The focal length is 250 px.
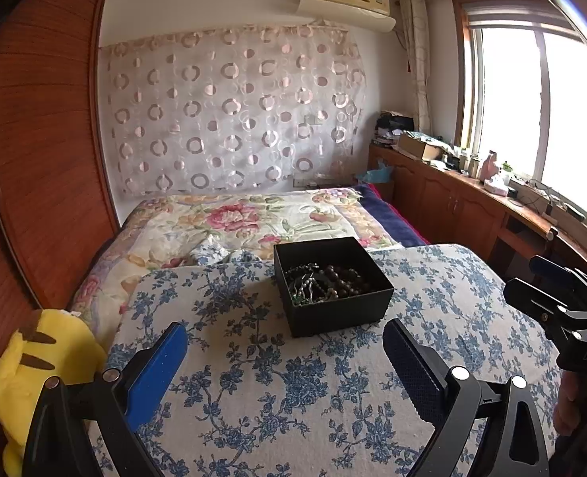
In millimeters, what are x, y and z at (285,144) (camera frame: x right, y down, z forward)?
(-62, -839, 2058)

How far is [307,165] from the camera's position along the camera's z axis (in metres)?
2.182

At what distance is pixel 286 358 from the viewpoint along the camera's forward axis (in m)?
0.253

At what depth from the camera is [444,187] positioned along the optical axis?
55.23 inches

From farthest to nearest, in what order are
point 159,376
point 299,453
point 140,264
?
1. point 140,264
2. point 299,453
3. point 159,376

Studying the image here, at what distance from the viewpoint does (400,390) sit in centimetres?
21.2

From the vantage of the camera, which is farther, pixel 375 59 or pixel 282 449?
pixel 375 59

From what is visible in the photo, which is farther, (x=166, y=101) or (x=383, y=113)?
(x=383, y=113)

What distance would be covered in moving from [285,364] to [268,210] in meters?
1.091

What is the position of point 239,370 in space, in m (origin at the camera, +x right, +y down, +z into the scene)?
(-0.059, 0.145, 0.236)

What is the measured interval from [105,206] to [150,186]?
1.002 metres

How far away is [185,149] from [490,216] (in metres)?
2.278

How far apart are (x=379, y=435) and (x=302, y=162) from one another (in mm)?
2183

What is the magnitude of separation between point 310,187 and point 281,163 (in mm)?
365

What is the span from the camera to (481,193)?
1.102m

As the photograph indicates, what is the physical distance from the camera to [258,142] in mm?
1993

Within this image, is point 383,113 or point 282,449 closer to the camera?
point 282,449

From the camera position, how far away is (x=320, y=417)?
19.0cm

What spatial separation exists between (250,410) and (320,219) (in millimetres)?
1077

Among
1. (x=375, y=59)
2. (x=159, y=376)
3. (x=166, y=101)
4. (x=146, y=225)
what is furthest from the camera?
(x=375, y=59)

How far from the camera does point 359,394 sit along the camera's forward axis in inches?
8.35

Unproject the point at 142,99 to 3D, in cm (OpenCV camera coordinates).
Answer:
(-124.7, -119.2, 151.7)

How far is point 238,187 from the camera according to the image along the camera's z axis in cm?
213.7
